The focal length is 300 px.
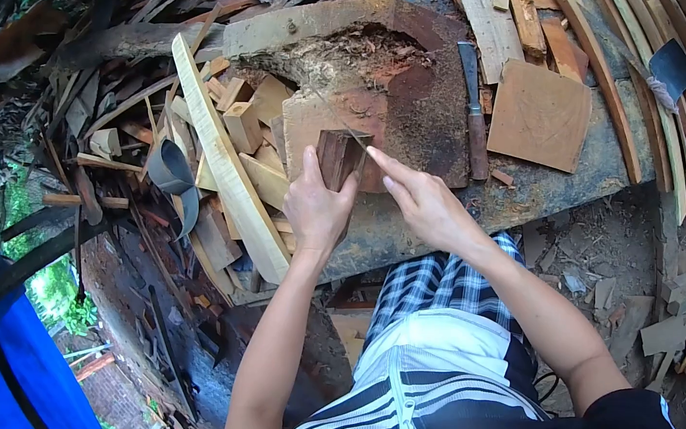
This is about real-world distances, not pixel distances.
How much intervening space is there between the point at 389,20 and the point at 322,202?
11.41 inches

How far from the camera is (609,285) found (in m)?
0.946

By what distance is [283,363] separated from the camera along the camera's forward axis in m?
0.300

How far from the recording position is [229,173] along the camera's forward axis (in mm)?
628

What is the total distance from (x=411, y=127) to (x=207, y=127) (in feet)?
1.439

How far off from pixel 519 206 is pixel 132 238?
2.983m

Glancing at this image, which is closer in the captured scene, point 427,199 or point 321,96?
point 427,199

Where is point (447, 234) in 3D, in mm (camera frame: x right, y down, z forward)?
(104, 19, 282)

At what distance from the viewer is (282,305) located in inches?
12.67

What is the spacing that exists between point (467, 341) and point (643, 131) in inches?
22.95

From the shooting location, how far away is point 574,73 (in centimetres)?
37.5

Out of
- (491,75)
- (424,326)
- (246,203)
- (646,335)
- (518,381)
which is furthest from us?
(646,335)

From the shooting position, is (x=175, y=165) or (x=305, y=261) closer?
(x=305, y=261)

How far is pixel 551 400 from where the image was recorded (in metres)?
0.336

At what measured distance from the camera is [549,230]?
1.012 metres

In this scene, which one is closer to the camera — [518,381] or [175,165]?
[518,381]

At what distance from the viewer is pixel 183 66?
0.543 metres

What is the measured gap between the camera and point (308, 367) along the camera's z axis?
5.942 ft

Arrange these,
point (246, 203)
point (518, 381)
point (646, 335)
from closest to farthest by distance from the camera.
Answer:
point (518, 381)
point (246, 203)
point (646, 335)

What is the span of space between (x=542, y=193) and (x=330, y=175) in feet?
1.416

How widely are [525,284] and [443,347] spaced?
0.451ft

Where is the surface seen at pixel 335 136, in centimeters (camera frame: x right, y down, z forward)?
(-1.0, -9.4, 34.9)

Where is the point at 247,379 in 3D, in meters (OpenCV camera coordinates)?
(-0.112, 0.178, 0.280)
